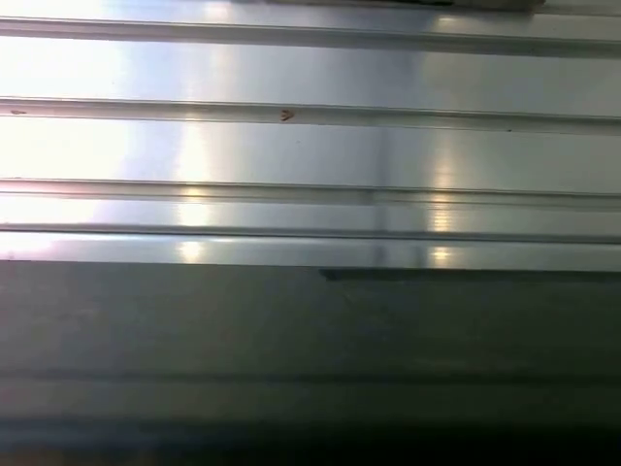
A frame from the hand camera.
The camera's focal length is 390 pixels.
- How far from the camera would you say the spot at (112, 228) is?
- 19.5 cm.
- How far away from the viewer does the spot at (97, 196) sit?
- 19.5 cm.
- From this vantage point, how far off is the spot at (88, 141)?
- 19.1 cm.
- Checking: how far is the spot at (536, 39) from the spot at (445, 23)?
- 4.8 cm.
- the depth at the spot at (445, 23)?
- 19.5 cm.
